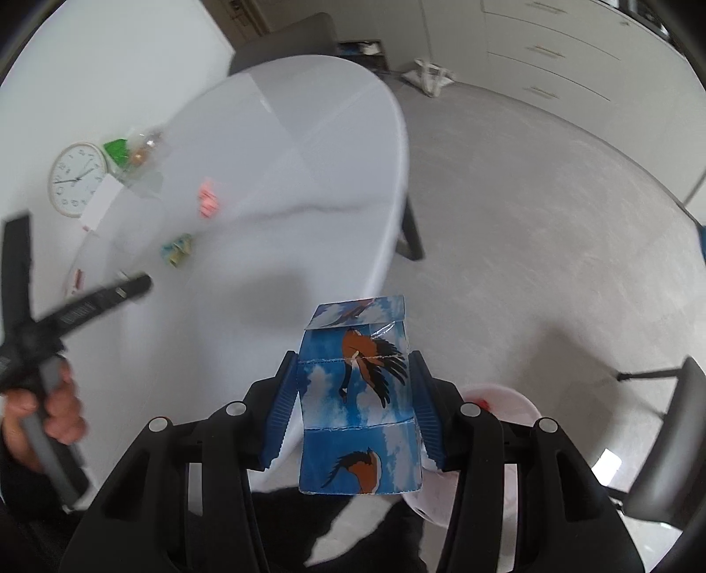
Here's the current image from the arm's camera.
Question: Which lies at a shorter distance from the camera: the point at [469, 438] or the point at [537, 239]?
A) the point at [469, 438]
B) the point at [537, 239]
Answer: A) the point at [469, 438]

Question: How long would a straight line from the point at [537, 239] to the point at [306, 338] be?
A) 114 centimetres
B) 181 centimetres
C) 71 centimetres
D) 288 centimetres
Answer: A) 114 centimetres

Question: What's the distance from my viewpoint to the point at [377, 252]?
A) 6 centimetres
B) 24 centimetres
C) 12 centimetres
D) 3 centimetres
Answer: B) 24 centimetres

Question: Can you tell me which is farther away, the point at [306, 338] or the point at [194, 315]?
A) the point at [306, 338]
B) the point at [194, 315]
Answer: B) the point at [194, 315]

Question: Estimate how far from the lens the point at [263, 91] is.
A) 101 centimetres
B) 48 centimetres
Answer: B) 48 centimetres

Question: camera to the point at [345, 466] distance pls
A) 12 centimetres
B) 9 centimetres
Answer: B) 9 centimetres

